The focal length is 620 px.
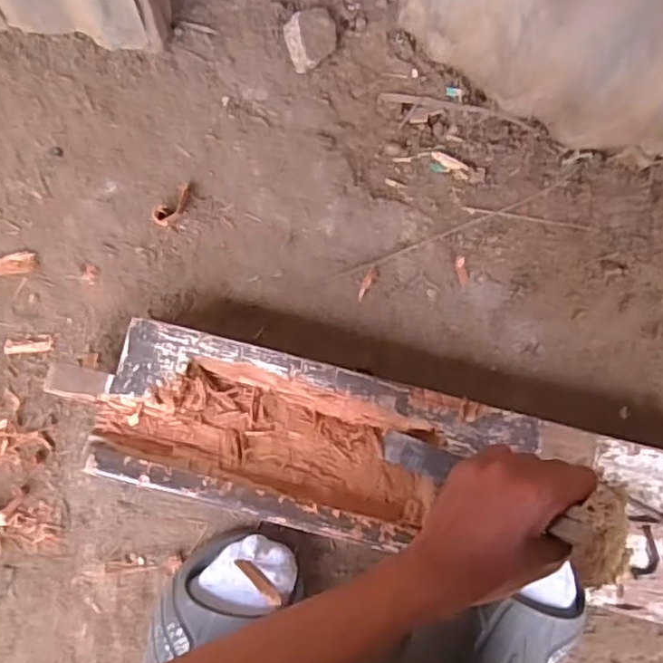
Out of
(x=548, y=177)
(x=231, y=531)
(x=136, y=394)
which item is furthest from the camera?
(x=548, y=177)

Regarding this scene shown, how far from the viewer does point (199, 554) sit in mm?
532

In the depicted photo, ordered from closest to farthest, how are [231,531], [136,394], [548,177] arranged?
[136,394] → [231,531] → [548,177]

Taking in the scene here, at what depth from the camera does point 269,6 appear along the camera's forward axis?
1.969 ft

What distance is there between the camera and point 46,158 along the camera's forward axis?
1.880 feet

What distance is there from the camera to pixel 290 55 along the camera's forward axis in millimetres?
593

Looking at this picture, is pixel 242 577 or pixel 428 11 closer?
pixel 242 577

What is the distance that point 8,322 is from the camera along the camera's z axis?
55.6 centimetres

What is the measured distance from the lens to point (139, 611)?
53.8 cm

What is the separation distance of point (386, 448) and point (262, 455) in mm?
106

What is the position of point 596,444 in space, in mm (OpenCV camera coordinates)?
(222, 95, 519)

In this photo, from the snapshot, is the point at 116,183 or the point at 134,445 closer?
the point at 134,445

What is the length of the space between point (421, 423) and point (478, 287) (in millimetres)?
153

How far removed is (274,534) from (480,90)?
18.58 inches

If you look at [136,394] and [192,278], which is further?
[192,278]

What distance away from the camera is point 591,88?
1.755ft

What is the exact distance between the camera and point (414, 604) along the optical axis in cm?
38.5

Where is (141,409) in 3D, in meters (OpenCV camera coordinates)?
(-0.157, 0.065, 0.504)

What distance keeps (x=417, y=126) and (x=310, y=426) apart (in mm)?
317

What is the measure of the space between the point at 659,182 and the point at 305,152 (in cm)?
35.1

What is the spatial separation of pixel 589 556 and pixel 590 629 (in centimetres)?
23.7

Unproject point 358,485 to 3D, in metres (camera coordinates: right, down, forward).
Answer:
(0.023, 0.132, 0.524)

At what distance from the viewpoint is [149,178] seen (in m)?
0.579
